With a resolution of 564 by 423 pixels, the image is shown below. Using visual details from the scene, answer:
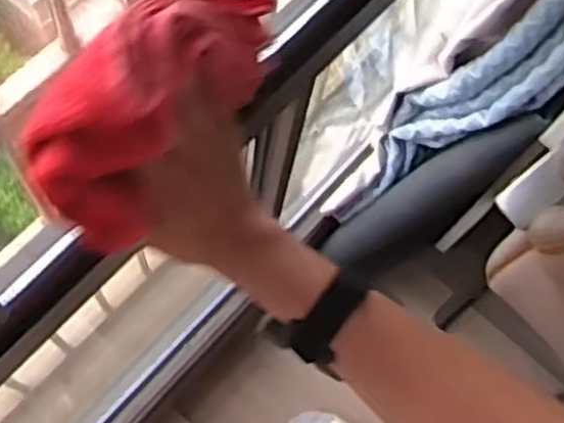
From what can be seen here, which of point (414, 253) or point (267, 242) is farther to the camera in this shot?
point (414, 253)

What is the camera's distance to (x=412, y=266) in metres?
1.70

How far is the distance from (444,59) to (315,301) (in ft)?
2.89

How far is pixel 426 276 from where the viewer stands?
1679 mm

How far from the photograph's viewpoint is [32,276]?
53.7 centimetres

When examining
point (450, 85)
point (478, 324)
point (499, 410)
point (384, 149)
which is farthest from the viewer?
point (478, 324)

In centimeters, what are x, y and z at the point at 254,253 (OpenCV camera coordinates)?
(-1.7, 2.7, 48.6)

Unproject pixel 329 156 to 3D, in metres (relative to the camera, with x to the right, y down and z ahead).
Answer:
(0.093, -0.108, 1.513)

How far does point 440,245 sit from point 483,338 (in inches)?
8.23

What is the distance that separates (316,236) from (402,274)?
0.872ft

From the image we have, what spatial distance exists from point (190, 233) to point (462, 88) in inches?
34.96

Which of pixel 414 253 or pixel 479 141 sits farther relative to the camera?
pixel 414 253

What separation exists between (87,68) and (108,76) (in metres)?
0.01

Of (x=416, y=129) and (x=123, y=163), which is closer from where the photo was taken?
(x=123, y=163)

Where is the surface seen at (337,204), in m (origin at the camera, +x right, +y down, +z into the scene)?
(0.109, -0.013, 1.517)

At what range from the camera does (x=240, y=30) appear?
1.414 ft

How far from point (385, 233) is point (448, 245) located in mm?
211

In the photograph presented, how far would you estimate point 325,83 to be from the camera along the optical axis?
67.79 inches

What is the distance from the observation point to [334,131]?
58.93 inches

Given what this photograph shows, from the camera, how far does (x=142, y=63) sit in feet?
1.22

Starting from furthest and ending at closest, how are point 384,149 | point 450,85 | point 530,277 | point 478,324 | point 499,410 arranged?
point 478,324 > point 384,149 > point 450,85 > point 530,277 > point 499,410

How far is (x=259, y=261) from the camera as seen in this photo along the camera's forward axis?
1.595ft

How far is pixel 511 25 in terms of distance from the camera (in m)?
1.08
